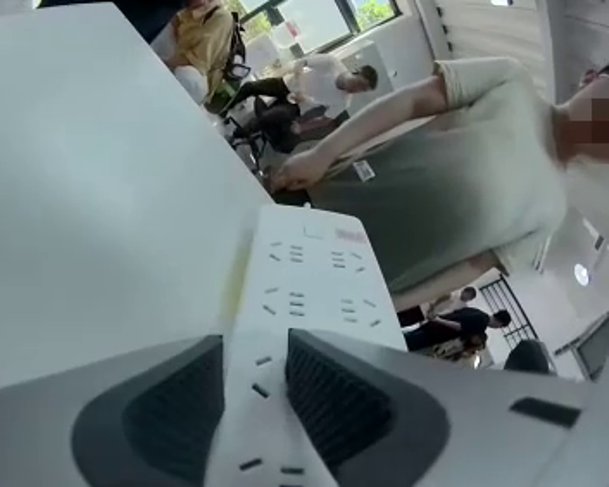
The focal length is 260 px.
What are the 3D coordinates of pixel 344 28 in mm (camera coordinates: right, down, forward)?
(610, -2657, 2654)

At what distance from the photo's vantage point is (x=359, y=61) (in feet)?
7.96

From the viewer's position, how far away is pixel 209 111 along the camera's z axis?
65.63 inches

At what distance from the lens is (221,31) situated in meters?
1.07

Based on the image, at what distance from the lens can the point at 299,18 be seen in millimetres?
2504

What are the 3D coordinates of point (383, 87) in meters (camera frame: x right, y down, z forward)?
(0.960, -1.729, 2.637)

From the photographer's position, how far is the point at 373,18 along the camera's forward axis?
2.59 meters

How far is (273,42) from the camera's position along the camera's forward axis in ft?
7.25

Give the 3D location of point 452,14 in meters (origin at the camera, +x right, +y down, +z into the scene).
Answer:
(1.820, -2.464, 2.160)

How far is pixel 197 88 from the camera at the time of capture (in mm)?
1231

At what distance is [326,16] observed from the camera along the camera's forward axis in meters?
2.53

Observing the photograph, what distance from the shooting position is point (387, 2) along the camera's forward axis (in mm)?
2453
